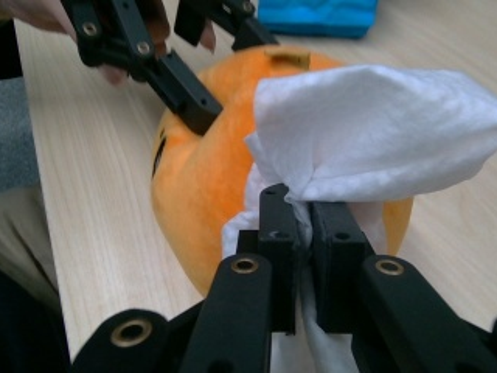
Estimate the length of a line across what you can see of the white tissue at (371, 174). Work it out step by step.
Actual span ~ 5.2 cm
Opposite edges: (365, 65), (376, 247)
Span in pixels = sqrt((376 - 365)**2 + (247 - 65)**2) = 182 px
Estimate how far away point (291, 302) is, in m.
0.075
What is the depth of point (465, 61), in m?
0.311
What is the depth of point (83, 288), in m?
0.193
